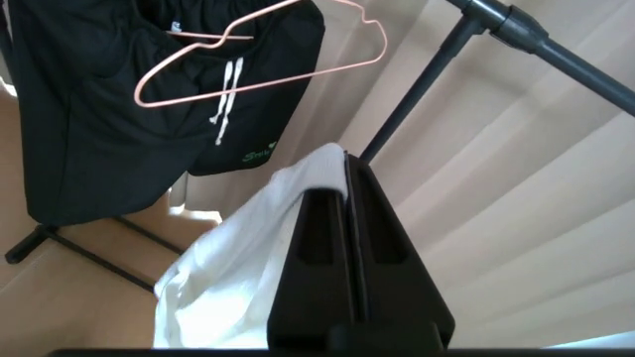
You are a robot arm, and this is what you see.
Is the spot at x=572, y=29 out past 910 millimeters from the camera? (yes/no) No.
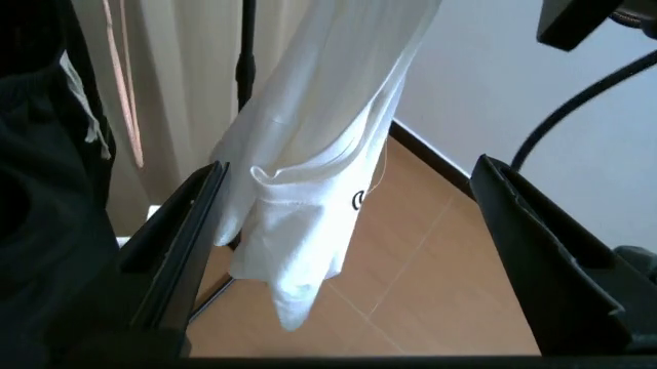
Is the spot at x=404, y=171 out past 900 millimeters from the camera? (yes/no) Yes.
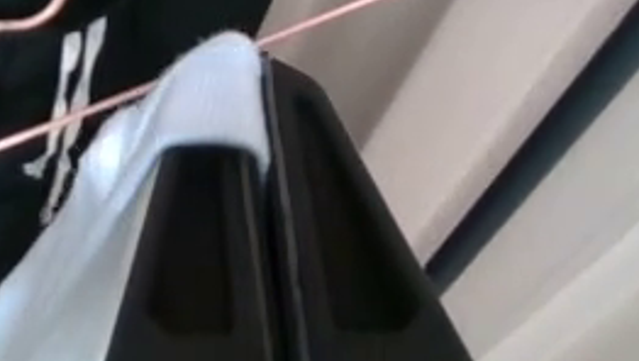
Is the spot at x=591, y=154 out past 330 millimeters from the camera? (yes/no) Yes.
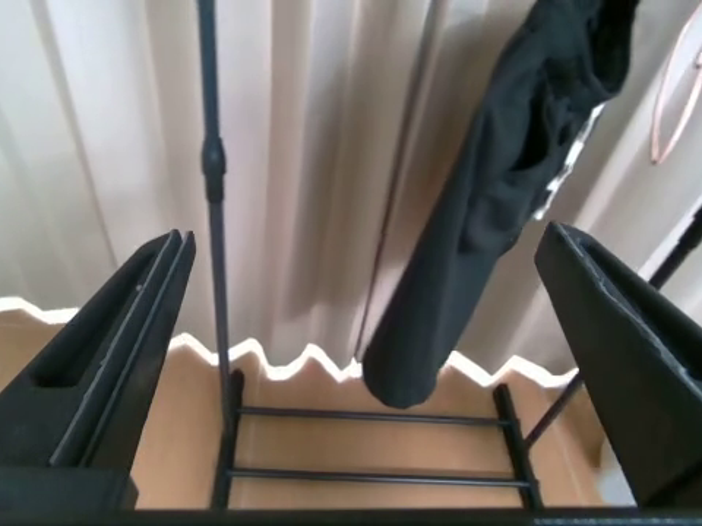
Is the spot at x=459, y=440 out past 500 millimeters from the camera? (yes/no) Yes.
